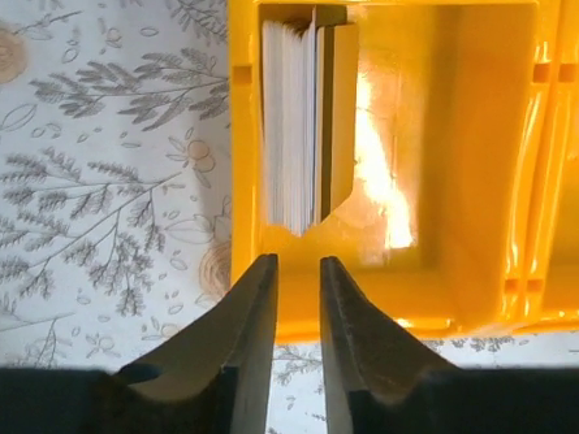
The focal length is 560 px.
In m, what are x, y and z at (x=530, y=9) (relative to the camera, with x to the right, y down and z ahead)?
(0.089, -0.077, 0.199)

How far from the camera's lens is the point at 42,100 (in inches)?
10.79

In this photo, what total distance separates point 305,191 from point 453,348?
0.164m

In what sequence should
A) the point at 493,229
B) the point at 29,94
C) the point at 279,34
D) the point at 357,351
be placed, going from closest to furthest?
the point at 357,351 < the point at 279,34 < the point at 493,229 < the point at 29,94

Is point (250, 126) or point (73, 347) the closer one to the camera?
point (250, 126)

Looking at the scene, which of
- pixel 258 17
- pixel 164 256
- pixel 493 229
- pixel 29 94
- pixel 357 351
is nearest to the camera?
pixel 357 351

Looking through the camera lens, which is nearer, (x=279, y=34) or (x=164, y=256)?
(x=279, y=34)

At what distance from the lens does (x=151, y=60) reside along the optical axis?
27.0 cm

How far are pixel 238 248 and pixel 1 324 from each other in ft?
0.555

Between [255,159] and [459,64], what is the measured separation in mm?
124

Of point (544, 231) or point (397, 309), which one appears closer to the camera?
point (544, 231)

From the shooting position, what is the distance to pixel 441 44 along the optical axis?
27.3 centimetres

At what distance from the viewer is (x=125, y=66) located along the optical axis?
0.270 m

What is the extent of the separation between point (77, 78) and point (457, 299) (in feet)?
0.715

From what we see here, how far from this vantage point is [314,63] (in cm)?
22.4

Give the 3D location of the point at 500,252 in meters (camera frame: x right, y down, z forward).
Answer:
(0.088, 0.015, 0.232)

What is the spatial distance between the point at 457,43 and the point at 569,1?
0.081 m

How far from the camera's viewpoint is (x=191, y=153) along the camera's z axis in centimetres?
28.8

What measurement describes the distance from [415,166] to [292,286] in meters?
0.092

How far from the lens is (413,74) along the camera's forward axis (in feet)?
0.910

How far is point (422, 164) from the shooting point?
295mm

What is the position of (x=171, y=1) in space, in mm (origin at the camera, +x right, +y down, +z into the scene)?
(-56, -102, 261)

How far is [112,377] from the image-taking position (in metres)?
0.034
